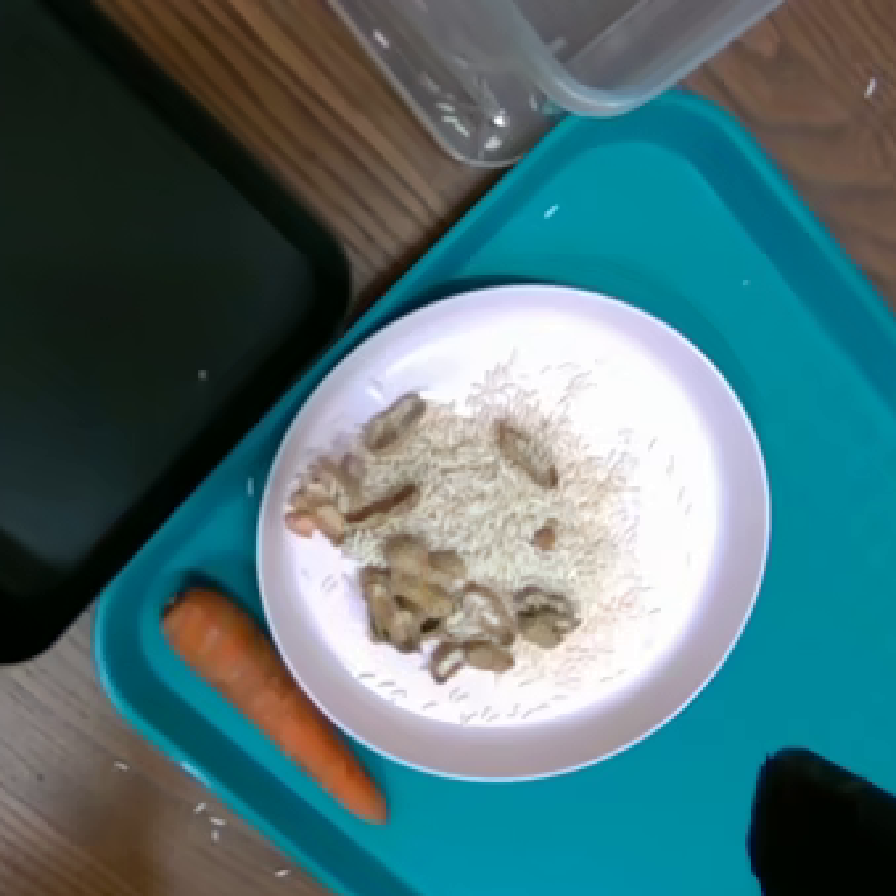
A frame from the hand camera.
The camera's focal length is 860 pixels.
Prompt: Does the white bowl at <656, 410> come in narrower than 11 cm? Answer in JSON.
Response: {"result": false}

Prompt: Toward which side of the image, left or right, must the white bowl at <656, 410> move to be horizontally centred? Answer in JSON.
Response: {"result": "left"}

